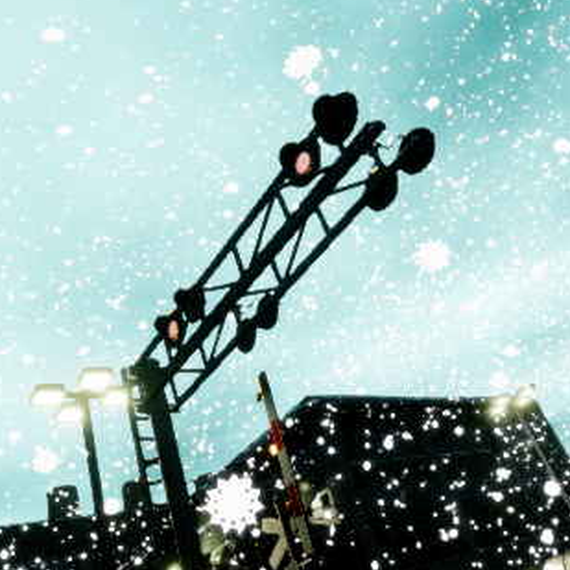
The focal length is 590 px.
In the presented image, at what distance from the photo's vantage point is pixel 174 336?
34.8ft

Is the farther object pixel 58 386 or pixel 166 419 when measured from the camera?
pixel 58 386

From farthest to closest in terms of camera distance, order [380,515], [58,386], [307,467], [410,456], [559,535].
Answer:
[559,535]
[410,456]
[307,467]
[380,515]
[58,386]

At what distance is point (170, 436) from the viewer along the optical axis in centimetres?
1194

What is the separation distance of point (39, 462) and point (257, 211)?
746cm

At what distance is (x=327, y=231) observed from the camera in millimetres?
9520

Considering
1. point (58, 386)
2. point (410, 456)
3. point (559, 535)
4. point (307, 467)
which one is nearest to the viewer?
point (58, 386)

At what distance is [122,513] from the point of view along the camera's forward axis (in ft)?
130

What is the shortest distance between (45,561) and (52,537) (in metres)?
1.49

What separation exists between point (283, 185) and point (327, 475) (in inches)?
982

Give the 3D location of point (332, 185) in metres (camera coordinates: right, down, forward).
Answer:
(0.66, -1.38, 8.40)

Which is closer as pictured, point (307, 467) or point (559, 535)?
point (307, 467)

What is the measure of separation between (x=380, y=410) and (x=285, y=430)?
5.90 meters

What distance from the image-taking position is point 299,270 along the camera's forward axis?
9896 millimetres

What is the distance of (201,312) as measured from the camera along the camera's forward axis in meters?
9.99

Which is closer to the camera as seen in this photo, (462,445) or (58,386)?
(58,386)

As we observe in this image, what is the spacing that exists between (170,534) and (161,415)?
107 feet

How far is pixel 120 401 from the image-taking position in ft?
51.5

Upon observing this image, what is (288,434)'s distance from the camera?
3226 centimetres

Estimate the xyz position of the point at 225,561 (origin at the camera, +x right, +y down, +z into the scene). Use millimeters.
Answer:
(-1122, 5207, 10835)

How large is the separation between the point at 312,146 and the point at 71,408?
1054cm

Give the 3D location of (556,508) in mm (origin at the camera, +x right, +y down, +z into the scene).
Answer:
(18875, 15671, 40679)

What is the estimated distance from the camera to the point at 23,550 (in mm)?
34723
